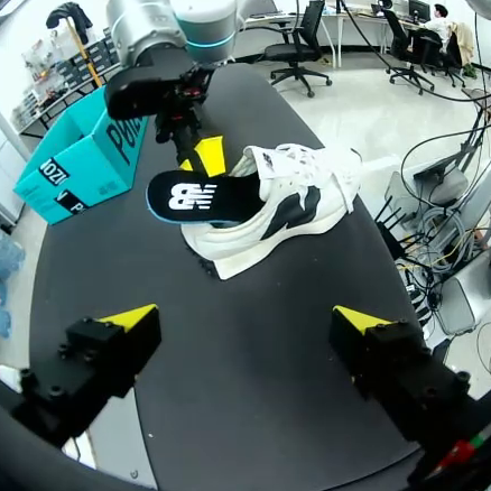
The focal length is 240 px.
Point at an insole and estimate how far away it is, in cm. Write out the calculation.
Position in the image: (183, 196)
Edges: (204, 222), (205, 173)
Span in the image = sqrt((205 - 204)^2 + (222 - 173)^2) = 49 px
True span: about 5.1 cm
Depth = focal length * true span / span in the image = 240 * 5.1 / 49 = 25.0 cm
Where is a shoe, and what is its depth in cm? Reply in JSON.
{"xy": [309, 187], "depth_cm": 28.1}
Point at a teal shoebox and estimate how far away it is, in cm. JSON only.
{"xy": [83, 163], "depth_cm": 37.1}
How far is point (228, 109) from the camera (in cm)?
57.2
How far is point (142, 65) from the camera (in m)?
0.21
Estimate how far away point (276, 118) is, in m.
0.51
